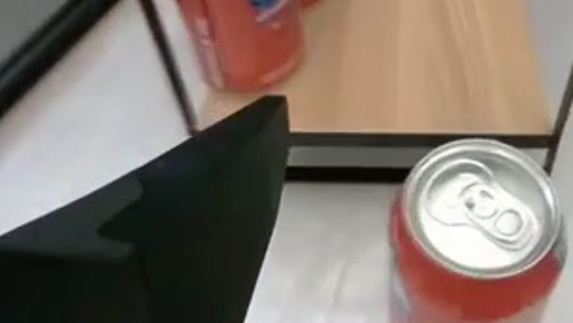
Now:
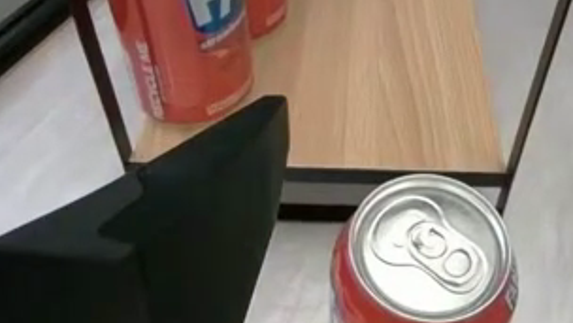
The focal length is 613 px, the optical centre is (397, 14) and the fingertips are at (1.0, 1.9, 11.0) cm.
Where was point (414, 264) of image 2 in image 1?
[468, 223]
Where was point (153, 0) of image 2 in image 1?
out of view
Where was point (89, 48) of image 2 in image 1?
[152, 24]
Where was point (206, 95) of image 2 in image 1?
[262, 65]
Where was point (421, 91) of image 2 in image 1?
[467, 58]
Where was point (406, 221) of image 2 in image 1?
[458, 184]
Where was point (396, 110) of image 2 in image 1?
[444, 77]
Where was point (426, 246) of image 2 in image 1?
[479, 207]
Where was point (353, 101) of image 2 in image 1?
[402, 68]
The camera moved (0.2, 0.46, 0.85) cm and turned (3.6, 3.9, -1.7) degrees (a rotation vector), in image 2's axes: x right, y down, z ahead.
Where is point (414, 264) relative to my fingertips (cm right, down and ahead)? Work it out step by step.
Match in image 1: (468, 223)
Lens distortion: small
Corrected for the turn = (468, 223) rotated by (-3.6, -3.9, 1.7) degrees = (420, 267)
Disparity in x = 420 - 414 = 6 px, too small to triangulate
Depth: about 19.7 cm
Right of the camera = (x - centre x) * depth / focal length = (414 - 397) * 19.7 / 613 = 0.5 cm
Down from the camera = (y - centre y) * depth / focal length = (264 - 14) * 19.7 / 613 = 8.0 cm
From the fingertips = (right, down, depth) - fingertips = (0.5, 8.0, 19.7) - (1.0, 1.9, 11.0) = (-0.5, 6.1, 8.7) cm
Is that point where the fingertips would close? no
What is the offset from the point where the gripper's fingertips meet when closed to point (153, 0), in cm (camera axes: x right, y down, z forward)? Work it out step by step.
Match in image 1: out of view, so can't triangulate
Depth: about 27.4 cm
Right of the camera = (x - centre x) * depth / focal length = (153 - 397) * 27.4 / 613 = -10.9 cm
Down from the camera = (y - centre y) * depth / focal length = (0 - 14) * 27.4 / 613 = -0.6 cm
From the fingertips = (right, down, depth) - fingertips = (-10.9, -0.6, 27.4) - (1.0, 1.9, 11.0) = (-11.9, -2.5, 16.4) cm
Is that point where the fingertips would close? no
